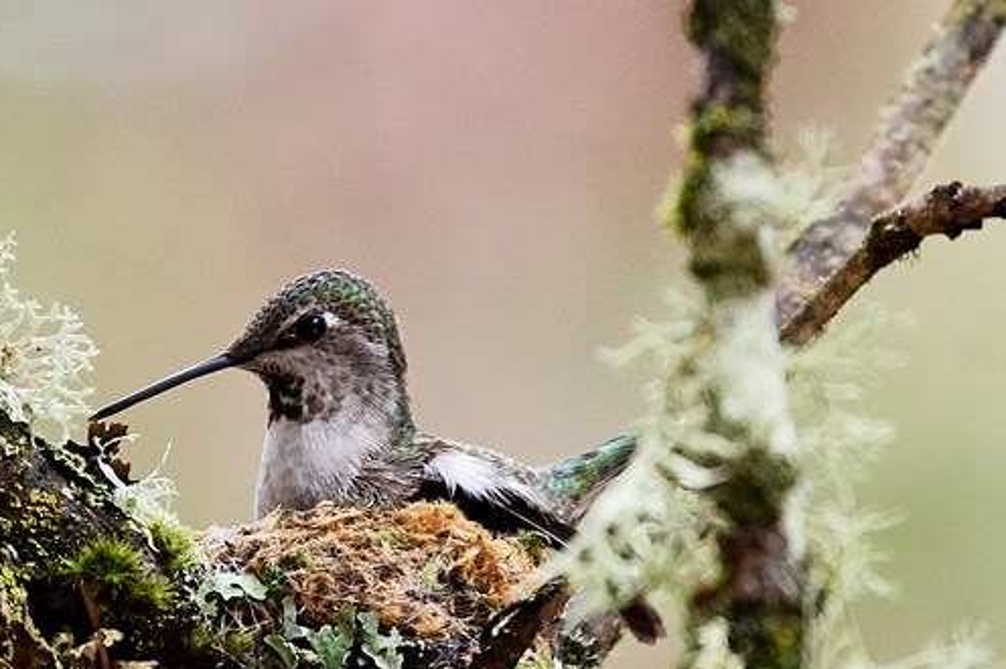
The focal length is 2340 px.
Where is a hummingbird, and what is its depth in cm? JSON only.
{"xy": [376, 424], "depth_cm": 31.7}
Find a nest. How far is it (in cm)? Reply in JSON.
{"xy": [388, 564], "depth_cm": 25.0}
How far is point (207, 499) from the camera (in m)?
0.410
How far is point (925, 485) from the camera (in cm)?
40.3
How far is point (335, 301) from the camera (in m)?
0.320
